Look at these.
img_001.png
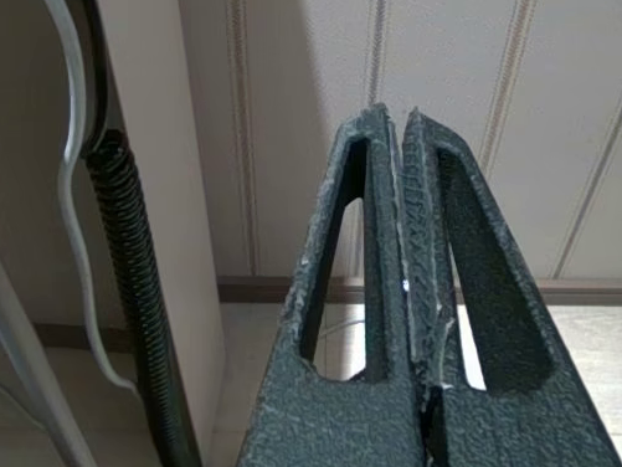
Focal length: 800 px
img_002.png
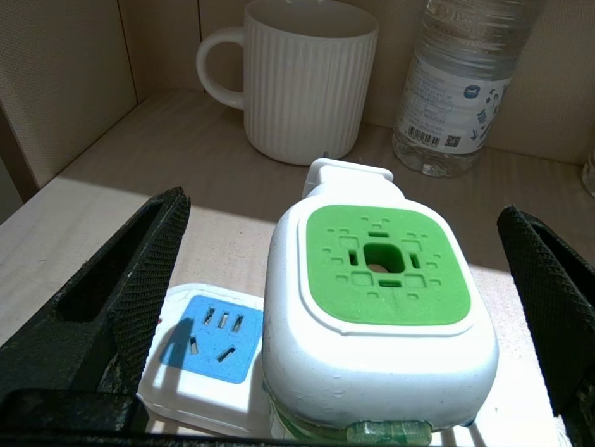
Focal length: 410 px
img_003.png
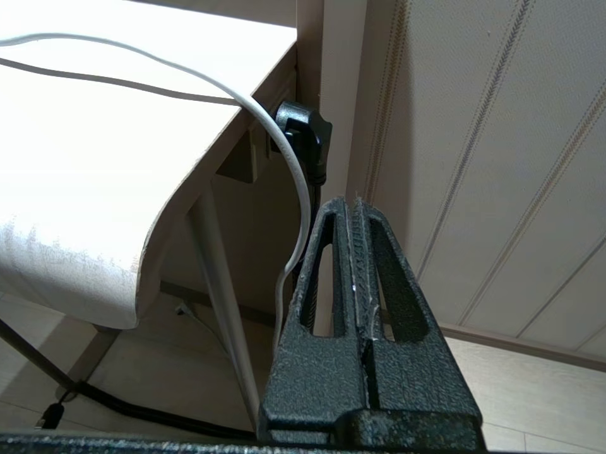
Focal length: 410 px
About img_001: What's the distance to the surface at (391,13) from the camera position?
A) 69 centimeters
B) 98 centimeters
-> A)
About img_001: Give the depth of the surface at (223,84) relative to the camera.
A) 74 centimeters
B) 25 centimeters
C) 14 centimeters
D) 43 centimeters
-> A)
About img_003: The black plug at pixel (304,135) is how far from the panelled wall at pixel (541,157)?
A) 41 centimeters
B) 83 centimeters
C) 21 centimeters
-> A)
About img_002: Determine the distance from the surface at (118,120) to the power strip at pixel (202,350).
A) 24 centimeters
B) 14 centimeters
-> A)
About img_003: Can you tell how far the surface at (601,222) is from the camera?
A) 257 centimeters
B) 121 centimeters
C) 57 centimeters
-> C)
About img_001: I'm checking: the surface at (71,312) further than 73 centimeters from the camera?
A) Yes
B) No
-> A)
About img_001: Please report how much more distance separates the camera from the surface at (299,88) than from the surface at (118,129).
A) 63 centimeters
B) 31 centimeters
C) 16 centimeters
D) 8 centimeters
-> B)
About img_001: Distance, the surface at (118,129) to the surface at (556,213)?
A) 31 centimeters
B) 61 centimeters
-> B)
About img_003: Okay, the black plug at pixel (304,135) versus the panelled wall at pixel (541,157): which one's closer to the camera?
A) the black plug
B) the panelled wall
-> A)
